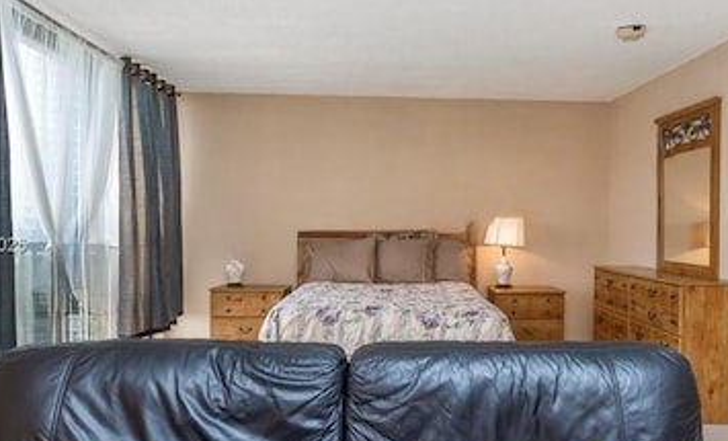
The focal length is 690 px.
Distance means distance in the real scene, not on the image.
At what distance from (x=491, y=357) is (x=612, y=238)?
4.96 meters

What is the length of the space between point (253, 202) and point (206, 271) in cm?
77

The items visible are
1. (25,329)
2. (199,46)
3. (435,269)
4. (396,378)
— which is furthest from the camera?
(435,269)

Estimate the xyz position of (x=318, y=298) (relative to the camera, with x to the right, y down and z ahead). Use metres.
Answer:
(-0.30, 0.54, 4.73)

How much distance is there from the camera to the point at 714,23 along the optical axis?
157 inches

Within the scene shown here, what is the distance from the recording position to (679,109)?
5.02 metres

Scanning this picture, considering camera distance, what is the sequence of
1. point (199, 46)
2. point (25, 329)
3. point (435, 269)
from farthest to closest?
point (435, 269), point (199, 46), point (25, 329)

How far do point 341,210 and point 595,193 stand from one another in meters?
2.44

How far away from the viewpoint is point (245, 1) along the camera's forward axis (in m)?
3.82

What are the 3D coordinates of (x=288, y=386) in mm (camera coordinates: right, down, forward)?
(-199, 446, 1843)

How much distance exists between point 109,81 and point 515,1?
2.92 metres

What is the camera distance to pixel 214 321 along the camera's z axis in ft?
19.5

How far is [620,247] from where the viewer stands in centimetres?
616

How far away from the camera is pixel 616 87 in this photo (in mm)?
5824

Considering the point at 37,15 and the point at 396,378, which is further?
the point at 37,15

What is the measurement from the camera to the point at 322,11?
13.0 feet

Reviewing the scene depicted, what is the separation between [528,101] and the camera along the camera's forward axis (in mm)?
6477

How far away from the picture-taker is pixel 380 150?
253 inches

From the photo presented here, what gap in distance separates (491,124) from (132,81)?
314 centimetres

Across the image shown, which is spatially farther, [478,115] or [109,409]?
[478,115]

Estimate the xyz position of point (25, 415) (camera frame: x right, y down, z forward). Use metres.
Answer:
(-0.88, 0.51, 1.86)

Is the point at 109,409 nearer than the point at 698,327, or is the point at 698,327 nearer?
the point at 109,409

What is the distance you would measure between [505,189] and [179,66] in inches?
120
